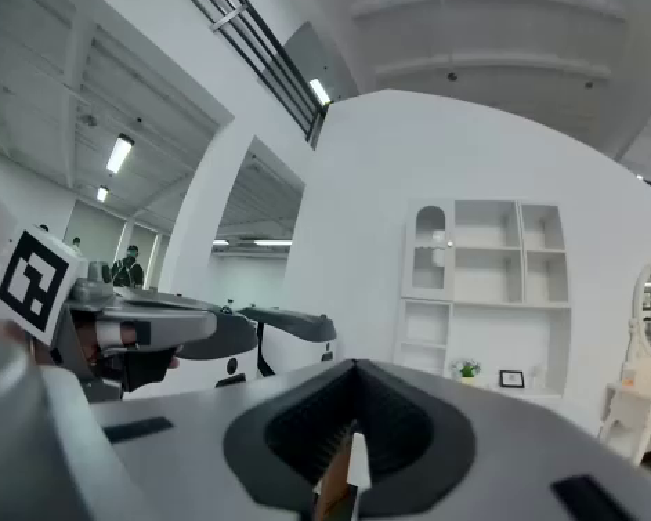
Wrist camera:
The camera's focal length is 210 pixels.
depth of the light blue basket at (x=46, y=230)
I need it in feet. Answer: I can't see the light blue basket here.
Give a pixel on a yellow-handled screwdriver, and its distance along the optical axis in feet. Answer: I don't see the yellow-handled screwdriver anywhere in the frame.
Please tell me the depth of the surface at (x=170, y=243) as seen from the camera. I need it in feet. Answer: It's 4.1 feet away.
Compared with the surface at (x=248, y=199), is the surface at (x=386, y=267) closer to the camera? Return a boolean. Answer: true
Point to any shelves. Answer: (x=484, y=295)
